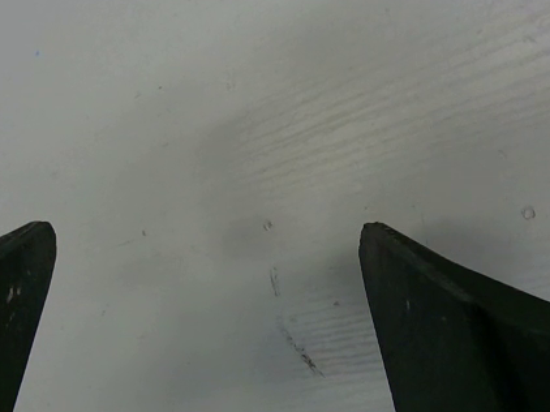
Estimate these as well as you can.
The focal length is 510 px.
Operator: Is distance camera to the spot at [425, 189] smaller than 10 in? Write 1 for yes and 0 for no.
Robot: 1
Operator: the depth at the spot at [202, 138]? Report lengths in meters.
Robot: I'd say 0.215 m.
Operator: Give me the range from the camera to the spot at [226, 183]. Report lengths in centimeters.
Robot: The spot at [226, 183] sits about 21.2 cm away.
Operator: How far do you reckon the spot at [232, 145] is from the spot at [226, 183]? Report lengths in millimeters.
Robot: That's roughly 16 mm.
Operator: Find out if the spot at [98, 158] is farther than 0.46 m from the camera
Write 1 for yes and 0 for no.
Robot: 0
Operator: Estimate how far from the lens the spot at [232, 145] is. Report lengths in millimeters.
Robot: 210 mm or so.
